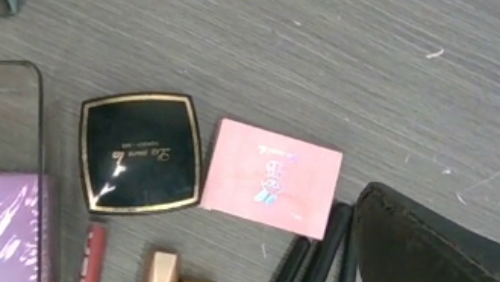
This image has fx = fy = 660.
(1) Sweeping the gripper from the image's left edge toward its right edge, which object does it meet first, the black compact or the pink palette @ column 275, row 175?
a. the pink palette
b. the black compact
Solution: b
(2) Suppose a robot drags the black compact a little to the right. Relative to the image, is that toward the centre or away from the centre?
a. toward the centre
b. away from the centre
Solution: a
